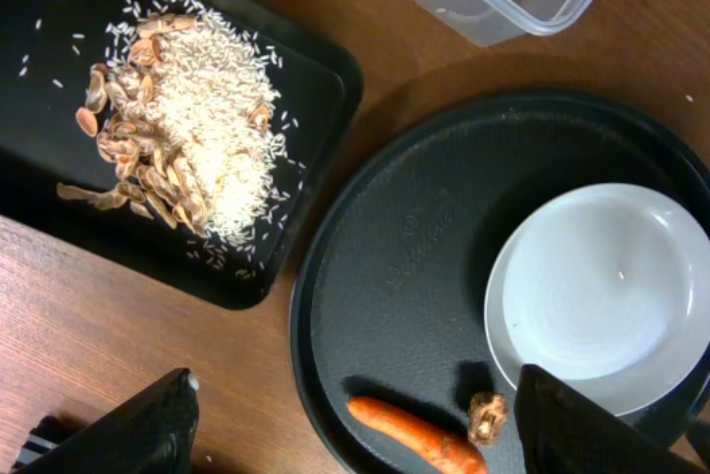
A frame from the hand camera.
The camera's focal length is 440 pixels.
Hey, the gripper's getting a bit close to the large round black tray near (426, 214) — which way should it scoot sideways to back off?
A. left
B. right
A
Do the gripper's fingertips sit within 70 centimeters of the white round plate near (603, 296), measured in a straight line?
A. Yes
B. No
A
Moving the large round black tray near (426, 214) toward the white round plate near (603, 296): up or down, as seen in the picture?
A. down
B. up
A
